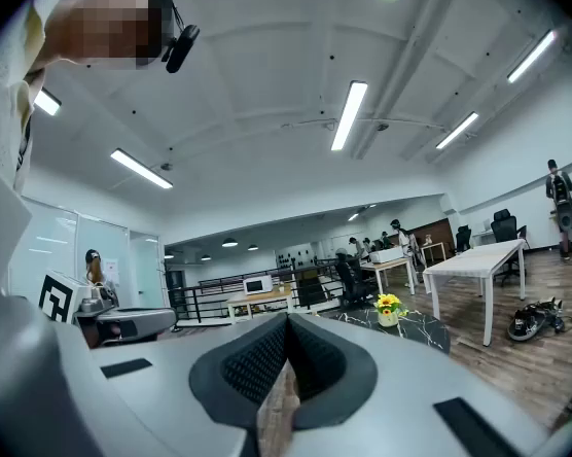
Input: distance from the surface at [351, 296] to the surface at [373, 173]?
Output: 3.33m.
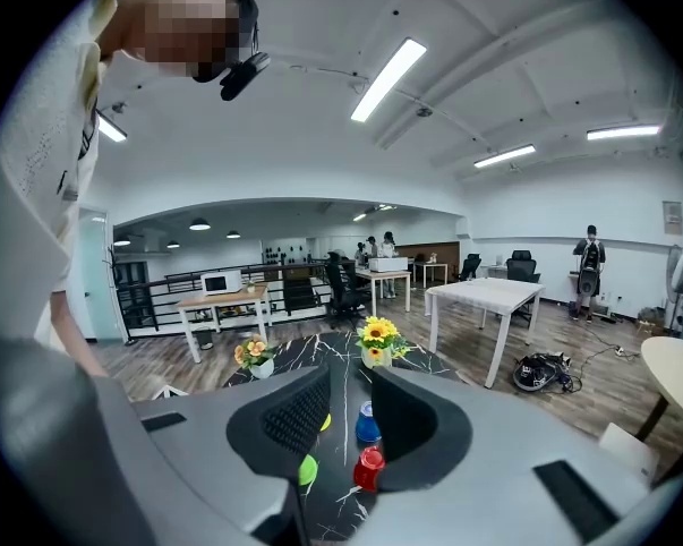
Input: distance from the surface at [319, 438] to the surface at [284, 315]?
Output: 3.06m.
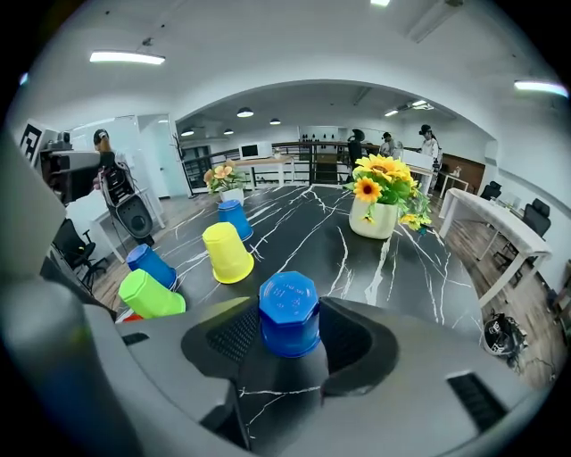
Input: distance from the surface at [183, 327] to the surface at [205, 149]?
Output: 5.83m.
